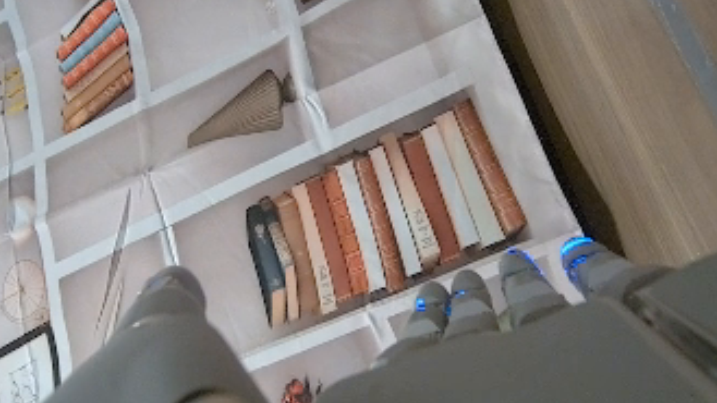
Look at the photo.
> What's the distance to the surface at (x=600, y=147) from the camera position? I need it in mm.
Around 384 mm
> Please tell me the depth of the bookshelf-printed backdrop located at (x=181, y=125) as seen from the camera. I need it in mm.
Around 554 mm
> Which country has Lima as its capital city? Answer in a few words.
Peru
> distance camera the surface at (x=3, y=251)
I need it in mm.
Around 567 mm
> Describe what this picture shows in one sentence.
Grey robotic fingers with some blue lights are seen in front of a creased sheet printed with shelves of books and ornaments, with a wood-grained surface to the right.
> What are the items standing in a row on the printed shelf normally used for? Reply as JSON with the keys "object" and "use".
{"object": "books", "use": "reading"}
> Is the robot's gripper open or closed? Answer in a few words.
It looks open.
